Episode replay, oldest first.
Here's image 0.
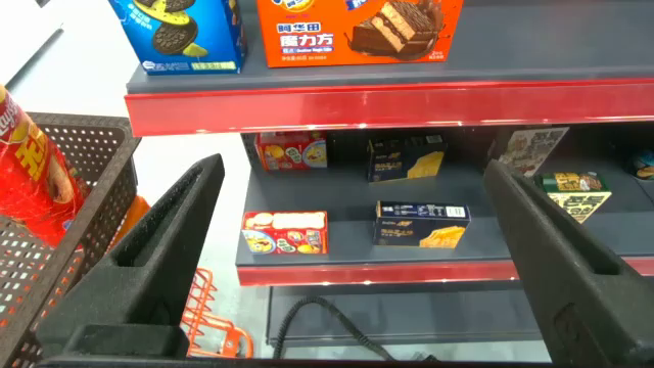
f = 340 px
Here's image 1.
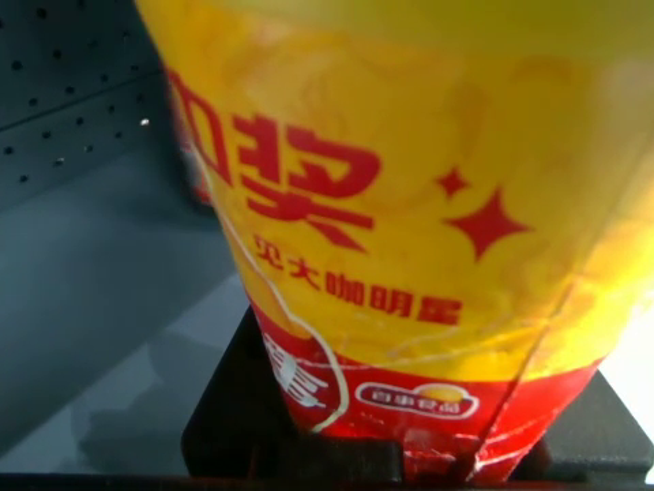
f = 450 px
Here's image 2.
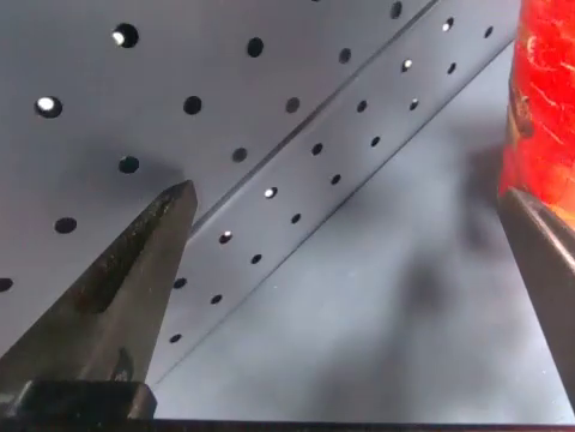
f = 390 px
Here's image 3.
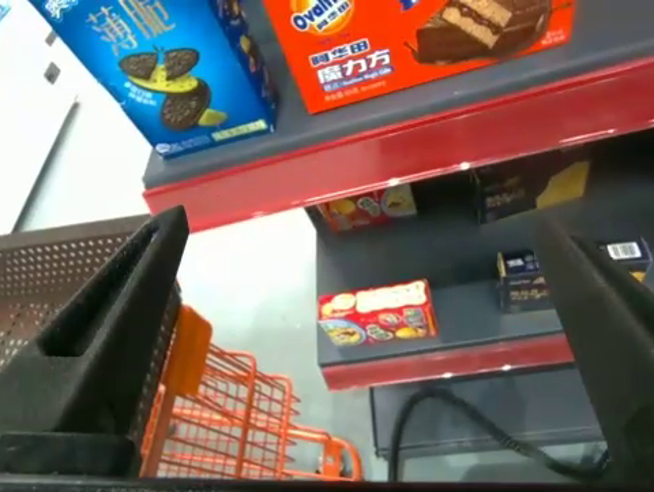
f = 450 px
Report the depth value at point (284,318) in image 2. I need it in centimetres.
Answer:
It's roughly 18.1 centimeters from the lens.
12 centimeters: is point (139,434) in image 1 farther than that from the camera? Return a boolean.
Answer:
True
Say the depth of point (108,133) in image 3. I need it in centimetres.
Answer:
225.1 centimeters, roughly.
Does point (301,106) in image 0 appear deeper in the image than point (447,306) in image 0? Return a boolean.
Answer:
False
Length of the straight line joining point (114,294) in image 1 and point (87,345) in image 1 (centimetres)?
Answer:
It's about 3.7 centimeters.
